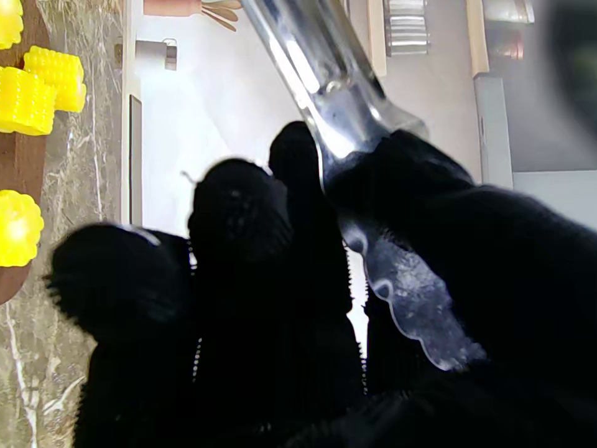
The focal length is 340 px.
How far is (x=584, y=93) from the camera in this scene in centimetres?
62.6

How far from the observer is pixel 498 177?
24.44 inches

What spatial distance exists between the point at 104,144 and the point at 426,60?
55.8cm

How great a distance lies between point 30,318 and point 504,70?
79.8cm

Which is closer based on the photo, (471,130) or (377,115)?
(377,115)

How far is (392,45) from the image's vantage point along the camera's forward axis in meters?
0.621

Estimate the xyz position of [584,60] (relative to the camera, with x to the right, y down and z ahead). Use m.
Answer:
(0.567, -0.325, 0.624)

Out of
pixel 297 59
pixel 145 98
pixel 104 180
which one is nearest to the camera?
pixel 297 59

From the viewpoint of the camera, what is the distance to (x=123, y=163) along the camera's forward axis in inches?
22.61

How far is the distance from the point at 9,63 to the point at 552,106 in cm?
80.8

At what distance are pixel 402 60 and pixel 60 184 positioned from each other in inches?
22.53

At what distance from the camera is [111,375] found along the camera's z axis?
7.8 cm

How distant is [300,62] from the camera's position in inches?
3.63

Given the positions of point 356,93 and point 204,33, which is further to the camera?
point 204,33

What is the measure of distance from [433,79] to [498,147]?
0.585ft

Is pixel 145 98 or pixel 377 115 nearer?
pixel 377 115

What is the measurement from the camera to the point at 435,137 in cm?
62.1

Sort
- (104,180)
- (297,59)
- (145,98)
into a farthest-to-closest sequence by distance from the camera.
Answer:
1. (145,98)
2. (104,180)
3. (297,59)

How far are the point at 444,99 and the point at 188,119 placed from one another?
1.547 feet

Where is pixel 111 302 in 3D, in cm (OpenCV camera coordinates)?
(-3.6, 1.5, 6.8)

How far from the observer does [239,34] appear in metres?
0.615

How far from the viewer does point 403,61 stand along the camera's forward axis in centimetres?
62.1

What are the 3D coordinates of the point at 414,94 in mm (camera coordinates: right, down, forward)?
(218, -243, 621)
